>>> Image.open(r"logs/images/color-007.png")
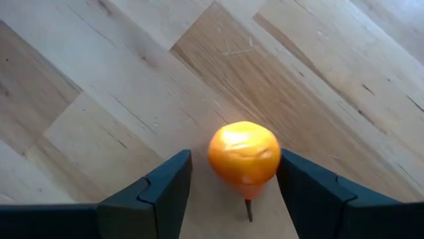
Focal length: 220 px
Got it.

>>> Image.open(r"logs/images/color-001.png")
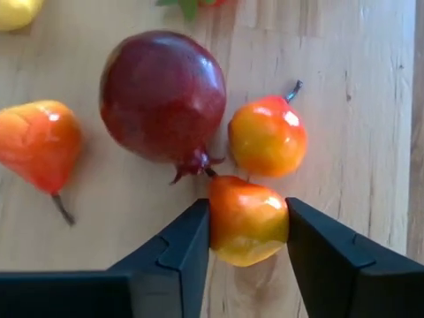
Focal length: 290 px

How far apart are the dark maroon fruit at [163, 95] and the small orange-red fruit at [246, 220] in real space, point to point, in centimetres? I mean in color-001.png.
4.6 centimeters
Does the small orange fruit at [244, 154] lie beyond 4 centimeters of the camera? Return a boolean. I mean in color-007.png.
True
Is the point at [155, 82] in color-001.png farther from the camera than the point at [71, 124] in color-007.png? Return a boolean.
False
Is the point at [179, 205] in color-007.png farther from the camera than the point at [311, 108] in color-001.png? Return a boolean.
False
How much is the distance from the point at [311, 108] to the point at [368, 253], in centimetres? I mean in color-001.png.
8.2 centimeters
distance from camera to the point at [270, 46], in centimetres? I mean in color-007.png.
11.7 centimeters
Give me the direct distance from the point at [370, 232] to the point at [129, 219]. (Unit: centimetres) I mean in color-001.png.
10.6 centimeters
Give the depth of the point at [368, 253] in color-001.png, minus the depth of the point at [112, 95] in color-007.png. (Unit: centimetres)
-4.7 centimeters
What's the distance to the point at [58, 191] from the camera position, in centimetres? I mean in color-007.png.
10.5 centimeters
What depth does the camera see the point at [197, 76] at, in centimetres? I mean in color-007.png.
11.3 centimeters
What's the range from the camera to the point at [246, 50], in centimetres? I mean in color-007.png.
11.6 centimeters
